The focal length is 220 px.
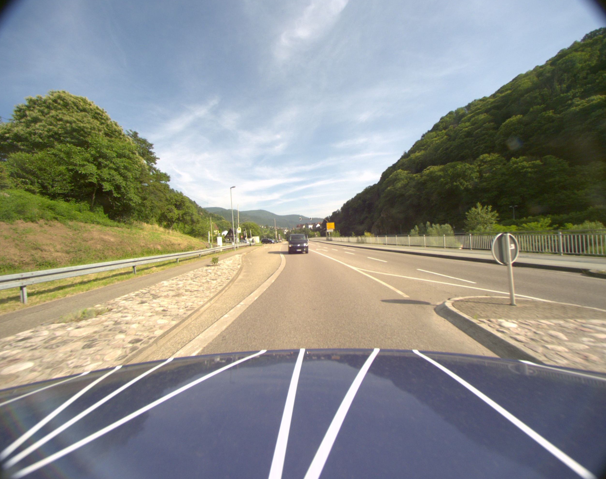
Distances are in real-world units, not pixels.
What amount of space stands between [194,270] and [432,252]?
52.9 ft

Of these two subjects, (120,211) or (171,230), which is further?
(171,230)

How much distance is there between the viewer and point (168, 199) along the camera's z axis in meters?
42.1

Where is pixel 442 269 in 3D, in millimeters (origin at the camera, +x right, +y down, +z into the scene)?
(6370, 1375, 9997)

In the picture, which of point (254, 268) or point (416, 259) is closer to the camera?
point (254, 268)

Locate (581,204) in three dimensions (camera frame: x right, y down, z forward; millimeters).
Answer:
(80688, -10247, 63539)

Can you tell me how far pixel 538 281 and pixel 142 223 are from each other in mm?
38243

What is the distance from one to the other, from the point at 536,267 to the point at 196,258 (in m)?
20.6

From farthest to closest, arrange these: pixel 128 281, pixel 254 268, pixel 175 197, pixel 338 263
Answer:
1. pixel 175 197
2. pixel 338 263
3. pixel 254 268
4. pixel 128 281

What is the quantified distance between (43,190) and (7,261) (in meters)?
13.5

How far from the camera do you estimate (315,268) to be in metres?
11.6

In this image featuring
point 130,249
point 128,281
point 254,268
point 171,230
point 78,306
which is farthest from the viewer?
point 171,230

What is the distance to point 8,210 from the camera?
1600cm

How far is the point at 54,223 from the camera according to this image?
19.0m

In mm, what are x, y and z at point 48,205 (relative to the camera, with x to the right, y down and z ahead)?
(-22997, -3094, 19845)

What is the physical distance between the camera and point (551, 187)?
7347cm

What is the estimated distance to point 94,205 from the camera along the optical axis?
28.3 meters

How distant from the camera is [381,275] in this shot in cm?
896

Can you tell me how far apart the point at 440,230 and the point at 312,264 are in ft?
258

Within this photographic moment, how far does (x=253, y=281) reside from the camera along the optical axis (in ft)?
27.9

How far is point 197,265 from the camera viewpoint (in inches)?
556

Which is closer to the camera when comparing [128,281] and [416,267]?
[128,281]

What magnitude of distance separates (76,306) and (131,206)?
107 feet
